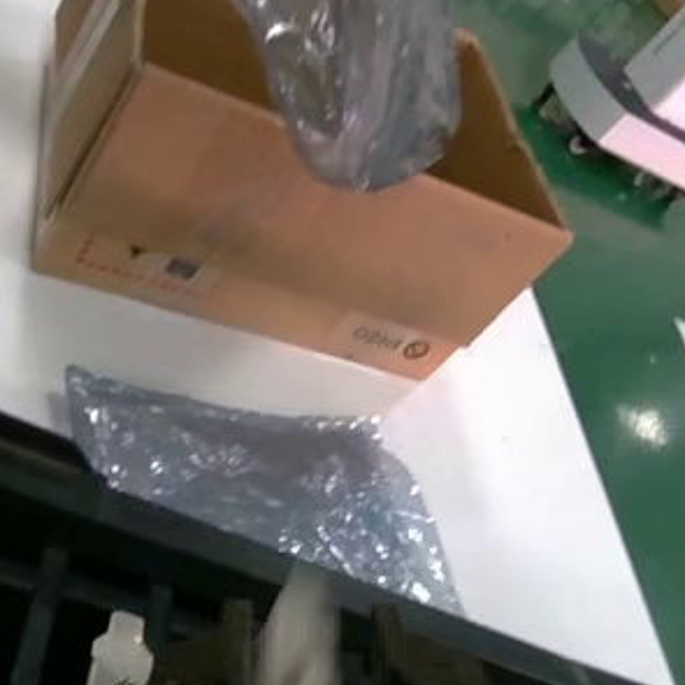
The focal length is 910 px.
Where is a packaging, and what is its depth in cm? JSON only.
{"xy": [170, 154], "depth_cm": 50.5}
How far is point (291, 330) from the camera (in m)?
0.63
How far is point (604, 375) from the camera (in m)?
2.40
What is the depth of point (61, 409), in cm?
50.8
